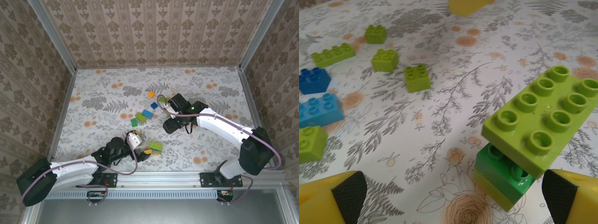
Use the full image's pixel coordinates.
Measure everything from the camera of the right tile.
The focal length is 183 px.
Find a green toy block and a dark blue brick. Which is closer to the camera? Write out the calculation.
Green toy block: pixel (535, 140), depth ≈ 7.5 cm
Dark blue brick: pixel (313, 80), depth ≈ 25.1 cm
Depths: 7.5 < 25.1
Closer to the camera: green toy block
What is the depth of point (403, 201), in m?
0.160
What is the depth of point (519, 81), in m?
0.261
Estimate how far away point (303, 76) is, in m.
0.245
